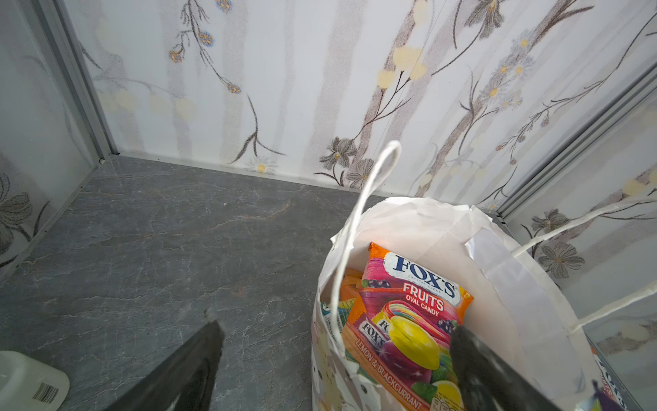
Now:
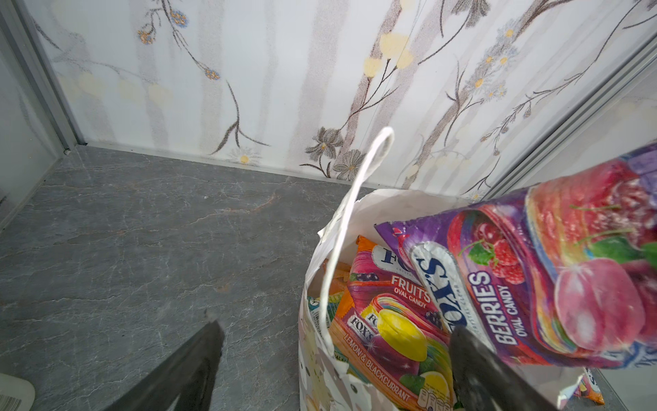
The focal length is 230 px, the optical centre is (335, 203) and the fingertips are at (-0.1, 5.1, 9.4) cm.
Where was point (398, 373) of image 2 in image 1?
[409, 381]
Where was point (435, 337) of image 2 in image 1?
[447, 345]
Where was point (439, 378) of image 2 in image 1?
[452, 388]
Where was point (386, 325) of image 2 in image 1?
[398, 332]
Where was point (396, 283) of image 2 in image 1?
[407, 291]
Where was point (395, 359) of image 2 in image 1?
[406, 366]
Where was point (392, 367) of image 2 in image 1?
[404, 374]
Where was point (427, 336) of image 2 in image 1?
[440, 344]
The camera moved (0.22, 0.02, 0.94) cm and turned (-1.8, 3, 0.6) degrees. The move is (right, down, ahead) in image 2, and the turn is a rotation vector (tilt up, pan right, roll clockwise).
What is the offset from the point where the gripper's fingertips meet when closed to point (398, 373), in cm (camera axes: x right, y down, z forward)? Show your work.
In image 1: (409, 381)
Lens distortion: small
Corrected for the turn = (409, 381) rotated by (1.8, -3, -0.6) degrees = (396, 366)
Shift in y = 366 - 373 = -7 px, too small to triangulate
Estimated depth: about 19.1 cm
Right of the camera: about 5.2 cm
Down from the camera: about 13.3 cm
From the fingertips = (right, down, depth) - fingertips = (5.2, 13.3, 19.1) - (-0.1, 5.1, 9.4) = (5.3, 8.2, 9.7) cm
Between the fingers? no
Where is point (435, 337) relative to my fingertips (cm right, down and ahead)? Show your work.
In image 1: (447, 345)
Lens distortion: small
Corrected for the turn = (447, 345) rotated by (1.8, -3, -0.6) degrees = (432, 331)
Shift in y = 331 - 337 = -6 px, too small to triangulate
Estimated depth: about 21.7 cm
Right of the camera: about 9.4 cm
Down from the camera: about 11.8 cm
From the fingertips = (right, down, depth) - fingertips = (9.4, 11.8, 21.7) - (-0.1, 5.1, 9.4) = (9.5, 6.7, 12.3) cm
Between the fingers? no
